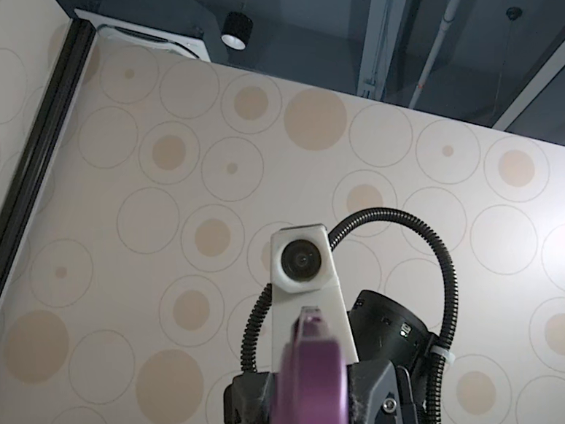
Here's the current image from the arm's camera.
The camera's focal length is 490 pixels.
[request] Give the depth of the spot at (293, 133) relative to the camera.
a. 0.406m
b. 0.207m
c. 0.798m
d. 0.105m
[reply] c.
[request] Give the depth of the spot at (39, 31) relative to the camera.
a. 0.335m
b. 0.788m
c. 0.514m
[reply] b.
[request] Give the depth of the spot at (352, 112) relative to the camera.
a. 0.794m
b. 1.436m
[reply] a.
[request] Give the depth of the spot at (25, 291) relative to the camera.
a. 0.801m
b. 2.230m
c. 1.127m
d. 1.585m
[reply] a.
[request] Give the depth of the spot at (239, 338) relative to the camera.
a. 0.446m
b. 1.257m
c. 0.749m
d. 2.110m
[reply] c.
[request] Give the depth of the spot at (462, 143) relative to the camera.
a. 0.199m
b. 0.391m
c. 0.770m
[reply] c.
